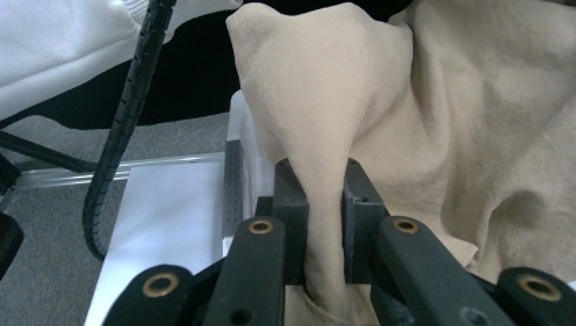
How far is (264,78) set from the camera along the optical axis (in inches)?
3.82

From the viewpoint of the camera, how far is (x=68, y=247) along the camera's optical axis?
0.954 m

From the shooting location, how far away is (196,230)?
0.250 m

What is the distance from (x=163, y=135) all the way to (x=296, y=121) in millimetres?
1250

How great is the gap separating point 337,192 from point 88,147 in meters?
1.441

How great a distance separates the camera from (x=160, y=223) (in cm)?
25.5

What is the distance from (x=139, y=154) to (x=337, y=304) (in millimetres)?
1249

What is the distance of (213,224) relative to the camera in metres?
0.252

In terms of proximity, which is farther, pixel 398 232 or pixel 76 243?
pixel 76 243

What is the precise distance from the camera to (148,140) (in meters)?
1.215

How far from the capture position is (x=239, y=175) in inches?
7.62

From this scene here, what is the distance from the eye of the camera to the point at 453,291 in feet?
0.173

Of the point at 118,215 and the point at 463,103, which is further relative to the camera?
the point at 118,215

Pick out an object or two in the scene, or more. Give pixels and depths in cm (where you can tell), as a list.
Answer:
- white sleeve (61, 41)
- cloth (319, 102): 9.4 cm
- black cable (129, 102)

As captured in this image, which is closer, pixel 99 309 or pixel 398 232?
pixel 398 232

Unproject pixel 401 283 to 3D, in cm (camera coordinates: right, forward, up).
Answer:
(2.3, 5.9, -2.4)

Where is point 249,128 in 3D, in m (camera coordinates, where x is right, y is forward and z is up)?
(-0.027, 0.211, 0.025)

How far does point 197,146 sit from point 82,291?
602 mm
